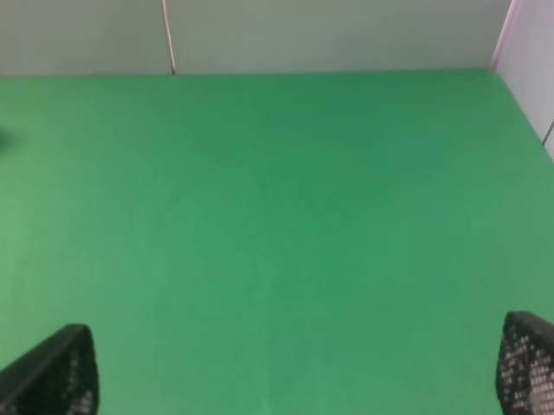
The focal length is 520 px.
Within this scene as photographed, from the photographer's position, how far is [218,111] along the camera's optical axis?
60.3 cm

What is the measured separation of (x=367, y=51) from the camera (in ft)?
2.090

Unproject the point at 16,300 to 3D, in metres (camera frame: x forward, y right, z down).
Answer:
(0.425, -0.208, 0.071)

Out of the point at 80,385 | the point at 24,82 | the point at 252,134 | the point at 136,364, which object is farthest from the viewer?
the point at 24,82

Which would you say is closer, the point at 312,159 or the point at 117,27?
the point at 312,159

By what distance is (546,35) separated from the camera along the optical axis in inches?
21.33

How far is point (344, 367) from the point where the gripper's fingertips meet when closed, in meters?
0.272

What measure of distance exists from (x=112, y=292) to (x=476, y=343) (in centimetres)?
28.5

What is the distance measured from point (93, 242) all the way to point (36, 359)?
383 mm

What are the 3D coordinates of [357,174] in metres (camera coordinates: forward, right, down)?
(0.524, 0.082, -0.038)

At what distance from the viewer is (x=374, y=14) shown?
23.75 inches

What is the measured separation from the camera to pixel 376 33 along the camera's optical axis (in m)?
0.620

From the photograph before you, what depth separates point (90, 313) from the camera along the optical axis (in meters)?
0.413

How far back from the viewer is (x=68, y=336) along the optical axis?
110 millimetres

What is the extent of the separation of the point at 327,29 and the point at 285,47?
5.4 cm

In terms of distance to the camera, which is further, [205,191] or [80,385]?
[205,191]

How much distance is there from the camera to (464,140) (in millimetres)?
563

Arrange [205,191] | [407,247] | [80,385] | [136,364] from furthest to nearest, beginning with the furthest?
[205,191] → [407,247] → [136,364] → [80,385]

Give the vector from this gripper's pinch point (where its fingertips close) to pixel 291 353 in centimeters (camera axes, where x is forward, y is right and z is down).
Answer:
(26.4, 0.7, 7.3)

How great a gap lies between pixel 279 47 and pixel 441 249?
321 millimetres

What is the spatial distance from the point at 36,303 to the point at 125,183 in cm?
14.7

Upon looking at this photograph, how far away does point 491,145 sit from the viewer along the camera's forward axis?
0.556m

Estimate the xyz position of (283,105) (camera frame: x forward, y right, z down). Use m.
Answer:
(0.610, 0.010, -0.125)

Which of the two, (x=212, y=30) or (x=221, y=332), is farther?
(x=212, y=30)

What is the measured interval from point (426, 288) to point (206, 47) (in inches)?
15.22

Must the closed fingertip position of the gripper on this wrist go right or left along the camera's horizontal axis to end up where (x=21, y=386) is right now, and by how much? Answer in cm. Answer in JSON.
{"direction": "left", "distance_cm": 4.9}

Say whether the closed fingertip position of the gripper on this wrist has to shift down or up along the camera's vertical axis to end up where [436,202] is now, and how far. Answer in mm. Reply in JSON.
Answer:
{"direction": "up", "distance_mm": 40}
